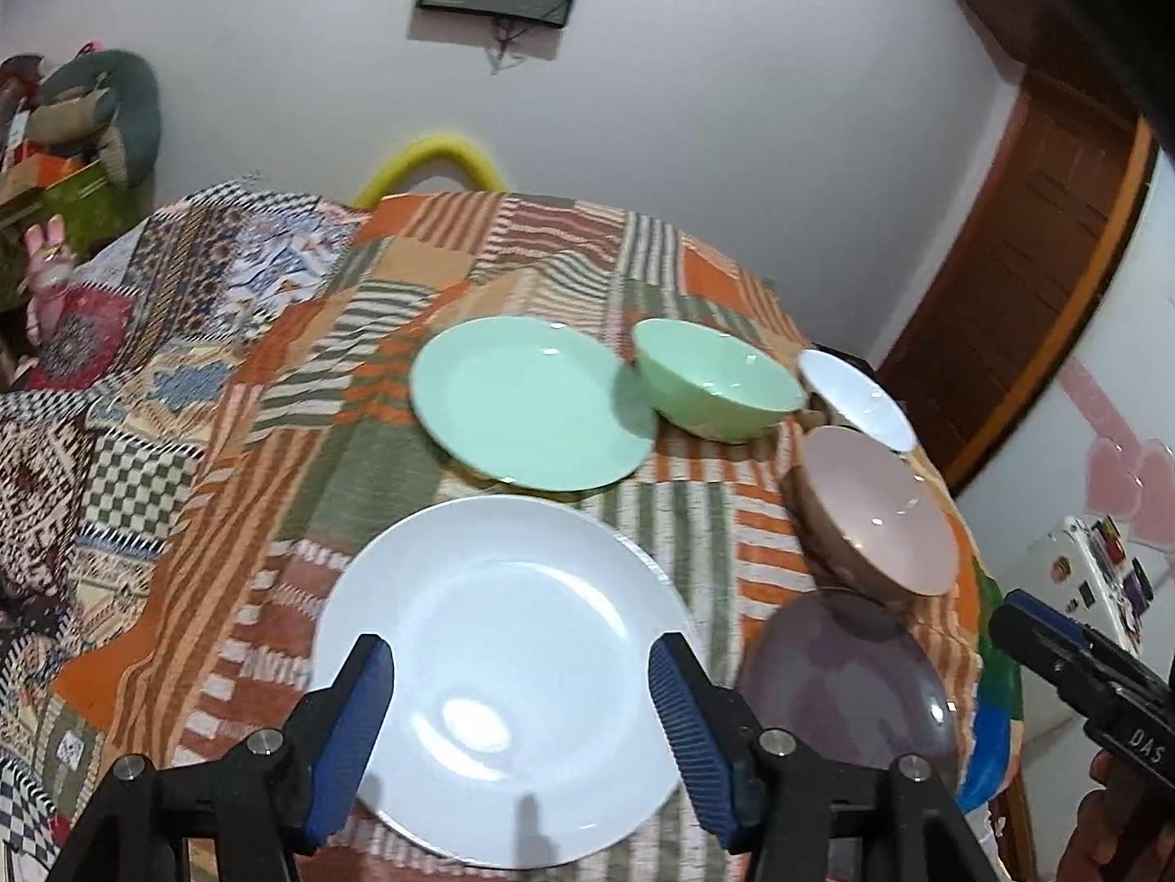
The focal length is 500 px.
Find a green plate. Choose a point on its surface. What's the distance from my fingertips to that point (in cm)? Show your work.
Where the fingertips would meet: pixel (523, 645), depth ≈ 13.1 cm
Green plate: pixel (524, 401), depth ≈ 37.4 cm
Forward = object depth - fingertip depth = 37.4 - 13.1 = 24.3 cm
Right of the fingertips ≈ 0.1 cm
Down from the fingertips ≈ -12.1 cm
Straight-line distance = sqrt(forward^2 + right^2 + down^2) = sqrt(24.3^2 + 0.1^2 + (-12.1)^2) = 27.1 cm
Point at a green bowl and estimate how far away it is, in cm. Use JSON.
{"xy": [737, 408], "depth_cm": 30.9}
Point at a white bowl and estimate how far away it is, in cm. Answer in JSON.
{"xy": [855, 397], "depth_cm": 43.1}
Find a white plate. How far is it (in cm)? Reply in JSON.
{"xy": [520, 747], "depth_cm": 22.1}
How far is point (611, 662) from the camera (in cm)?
25.7
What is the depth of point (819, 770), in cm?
6.2
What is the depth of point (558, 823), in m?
0.195
